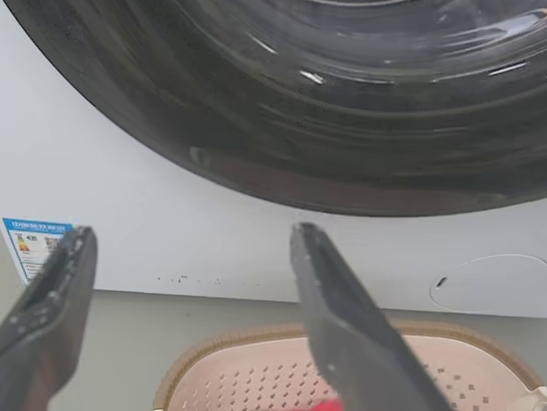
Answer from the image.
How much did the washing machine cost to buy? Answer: I can't tell its price from this photo.
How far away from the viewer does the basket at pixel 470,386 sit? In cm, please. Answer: ~45.5 centimetres
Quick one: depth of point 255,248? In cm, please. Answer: ~50.3 centimetres
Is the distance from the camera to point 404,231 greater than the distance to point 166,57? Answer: yes
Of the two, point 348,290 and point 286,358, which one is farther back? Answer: point 286,358
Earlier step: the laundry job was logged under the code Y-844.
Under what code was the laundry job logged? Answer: The laundry job was logged under the code Y-844.
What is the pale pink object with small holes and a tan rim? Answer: A plastic basket
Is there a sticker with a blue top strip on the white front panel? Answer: Yes, there is a sticker with a blue top strip on the panel.
